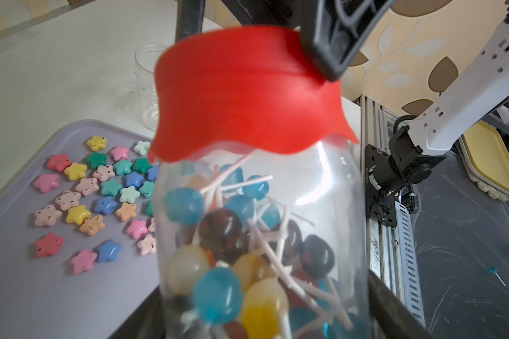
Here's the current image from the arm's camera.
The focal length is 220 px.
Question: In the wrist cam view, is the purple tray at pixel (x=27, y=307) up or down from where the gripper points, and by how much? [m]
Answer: 0.142 m down

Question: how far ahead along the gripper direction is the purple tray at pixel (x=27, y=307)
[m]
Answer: 0.073 m

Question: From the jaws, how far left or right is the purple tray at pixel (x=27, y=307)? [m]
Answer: 0.249 m to the left

